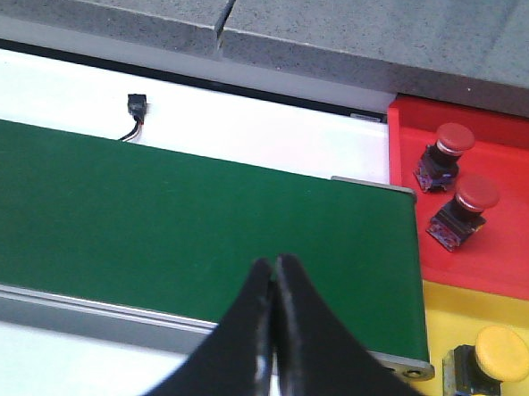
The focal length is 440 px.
### In the image, should the red tray at pixel (512, 258) move up or down to reach the yellow button at pixel (502, 353)?
Down

### Which way, right or left, must a person slide the red tray at pixel (512, 258) in this image to put it in line with the gripper?
Left

### Toward the yellow tray at pixel (458, 311) in the image: is the red button at pixel (455, 136) moved up or down?
Down

### Sideways direction to move the gripper away from the yellow button at pixel (502, 353)?
Left

